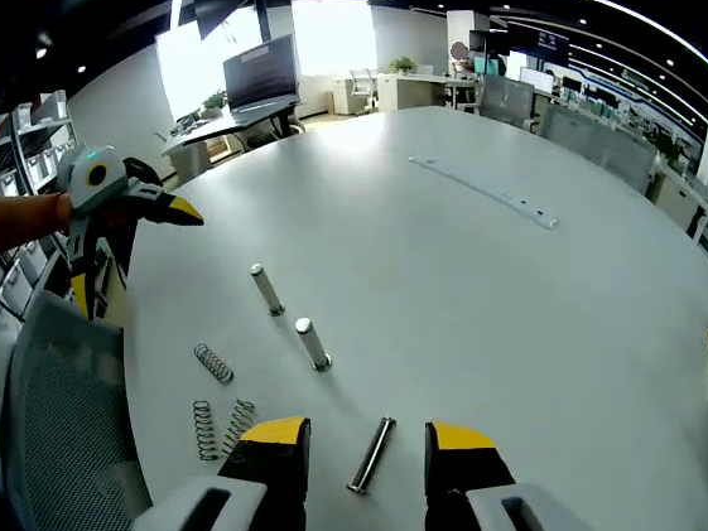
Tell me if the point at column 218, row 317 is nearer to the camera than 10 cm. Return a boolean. False
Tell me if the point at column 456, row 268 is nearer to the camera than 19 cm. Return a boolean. False
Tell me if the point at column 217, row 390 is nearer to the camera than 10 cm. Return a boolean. False
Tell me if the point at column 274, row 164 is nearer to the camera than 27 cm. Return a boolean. False
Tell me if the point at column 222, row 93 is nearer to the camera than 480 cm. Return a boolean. True
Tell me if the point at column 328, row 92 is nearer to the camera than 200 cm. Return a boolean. False
